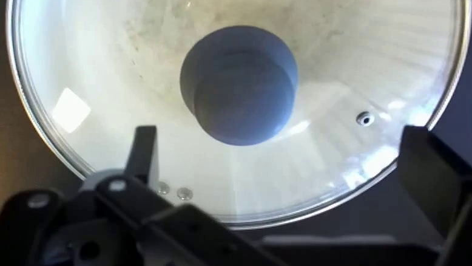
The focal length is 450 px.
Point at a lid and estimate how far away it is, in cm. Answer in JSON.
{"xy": [110, 32], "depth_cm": 33.0}
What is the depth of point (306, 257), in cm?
9.2
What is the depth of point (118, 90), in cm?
35.6
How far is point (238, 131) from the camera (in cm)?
23.0
